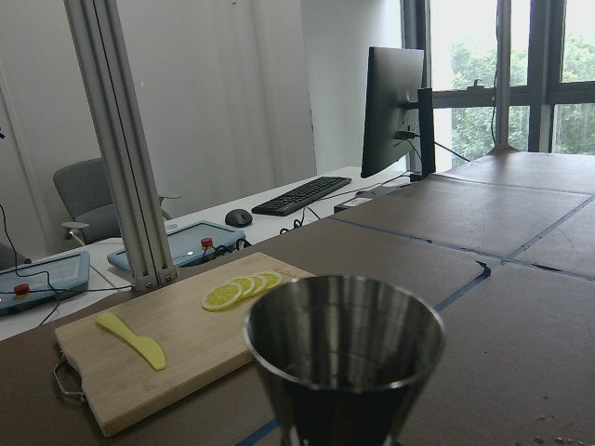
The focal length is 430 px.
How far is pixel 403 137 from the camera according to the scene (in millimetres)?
1301

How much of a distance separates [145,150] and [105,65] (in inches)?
4.93

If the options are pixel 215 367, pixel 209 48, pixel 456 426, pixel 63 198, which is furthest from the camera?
pixel 209 48

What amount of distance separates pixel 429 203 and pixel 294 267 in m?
0.43

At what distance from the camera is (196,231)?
46.93 inches

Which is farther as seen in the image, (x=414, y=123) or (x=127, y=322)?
(x=414, y=123)

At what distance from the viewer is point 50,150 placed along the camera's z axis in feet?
7.41

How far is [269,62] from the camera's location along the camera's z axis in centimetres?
258.0

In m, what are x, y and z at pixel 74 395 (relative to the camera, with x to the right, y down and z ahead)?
(-0.235, 0.179, 0.454)

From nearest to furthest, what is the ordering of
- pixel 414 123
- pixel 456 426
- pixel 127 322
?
pixel 456 426, pixel 127 322, pixel 414 123

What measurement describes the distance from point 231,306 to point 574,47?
8.478 ft

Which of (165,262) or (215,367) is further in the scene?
(165,262)

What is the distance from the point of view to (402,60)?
3.886 feet

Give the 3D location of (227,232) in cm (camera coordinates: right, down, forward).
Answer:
(-19.0, 2.0, 116.3)

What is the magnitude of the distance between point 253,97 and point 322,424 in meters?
2.71

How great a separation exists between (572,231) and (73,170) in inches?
84.34

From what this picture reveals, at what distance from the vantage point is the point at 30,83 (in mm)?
2147

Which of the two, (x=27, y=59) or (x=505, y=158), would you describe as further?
(x=27, y=59)

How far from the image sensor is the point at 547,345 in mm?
454

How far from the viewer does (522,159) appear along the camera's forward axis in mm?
1288

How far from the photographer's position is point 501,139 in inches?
54.11

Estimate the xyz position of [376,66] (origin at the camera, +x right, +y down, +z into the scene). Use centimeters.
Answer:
(18.5, -37.9, 102.8)

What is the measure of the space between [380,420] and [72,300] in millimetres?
884
